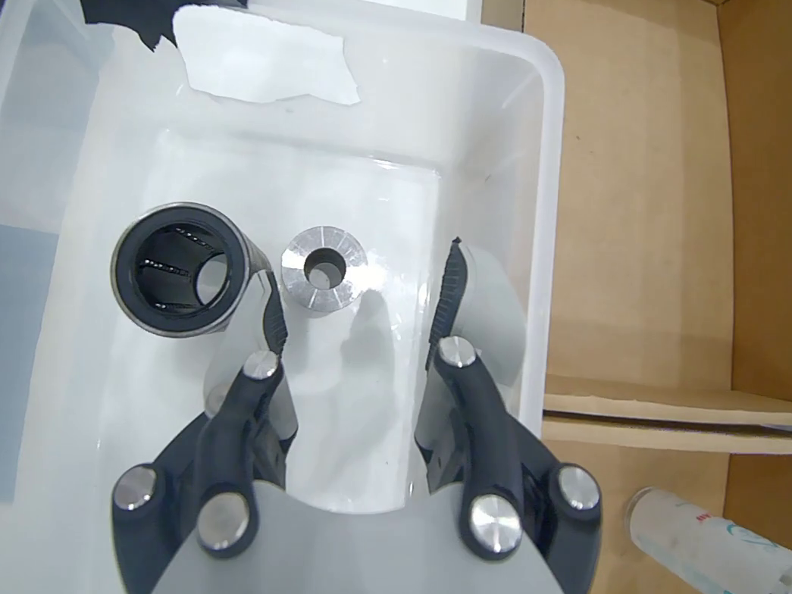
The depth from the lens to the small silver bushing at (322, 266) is 17.8 centimeters.
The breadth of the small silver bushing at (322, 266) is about 3.8 centimeters.
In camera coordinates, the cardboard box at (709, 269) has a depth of 23.6 centimeters.
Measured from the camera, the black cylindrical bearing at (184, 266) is 17.5 centimeters away.
